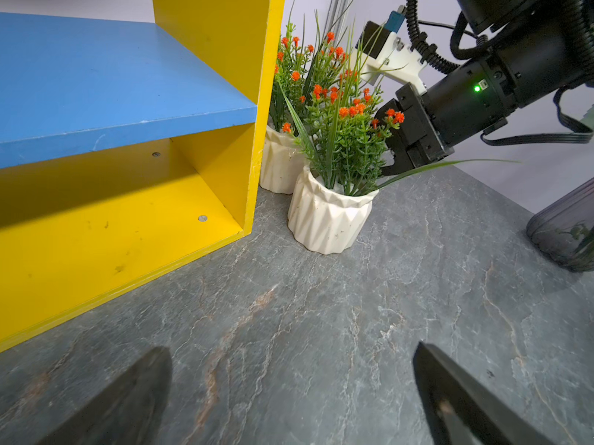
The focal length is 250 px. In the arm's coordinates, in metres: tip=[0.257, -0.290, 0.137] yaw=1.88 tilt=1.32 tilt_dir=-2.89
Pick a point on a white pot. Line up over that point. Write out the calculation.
White pot: pixel (328, 216)
Spot straight below the gripper: (251, 433)
Gap right in the image ≈ 0.056 m
Gap up in the image ≈ 0.158 m
Image right, in the arm's axes = (cos(yaw), sin(yaw)) = (cos(1.88), sin(1.88)) = (-0.304, 0.953)
Image up, in the arm's axes = (-sin(yaw), cos(yaw)) = (-0.953, -0.304)
Move = gap right * image right + gap up * image up = 0.056 * (-0.304, 0.953) + 0.158 * (-0.953, -0.304) = (-0.168, 0.005) m
Goal = tip + move = (0.257, -0.290) + (-0.168, 0.005) = (0.089, -0.285) m
Distance to move = sqrt((-0.168)^2 + 0.005^2) = 0.168 m
Lined up already (within 0.02 m)? 0.168 >= 0.02, so no
